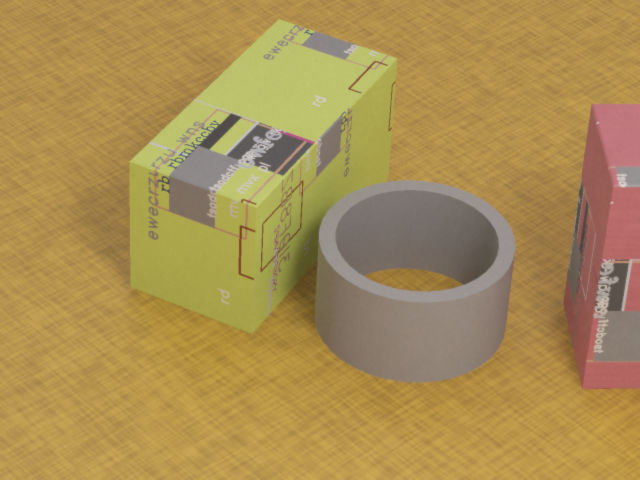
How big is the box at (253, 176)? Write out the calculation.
Actual span ≈ 16.4 cm
Edges: (150, 293), (366, 48)
Span in pixels = √((366 − 150)² + (293 − 48)²) = 327 px
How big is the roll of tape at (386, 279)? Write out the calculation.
Actual span ≈ 8.9 cm
Edges: (317, 275), (510, 287)
Span in pixels = √((510 − 317)² + (287 − 275)²) = 193 px
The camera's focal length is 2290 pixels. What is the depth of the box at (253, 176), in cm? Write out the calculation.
Depth = focal length × actual span / span in pixels = 2290 × 16.4 / 327 = 114.9 cm
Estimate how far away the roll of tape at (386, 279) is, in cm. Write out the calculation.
Depth = focal length × actual span / span in pixels = 2290 × 8.9 / 193 = 105.6 cm
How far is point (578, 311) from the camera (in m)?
1.07
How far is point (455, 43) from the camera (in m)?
1.28
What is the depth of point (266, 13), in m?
1.30
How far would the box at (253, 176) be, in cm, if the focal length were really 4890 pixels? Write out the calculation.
Depth = focal length × actual span / span in pixels = 4890 × 16.4 / 327 = 245.2 cm
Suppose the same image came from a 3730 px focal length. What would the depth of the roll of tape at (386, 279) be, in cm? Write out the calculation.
Depth = focal length × actual span / span in pixels = 3730 × 8.9 / 193 = 172.0 cm
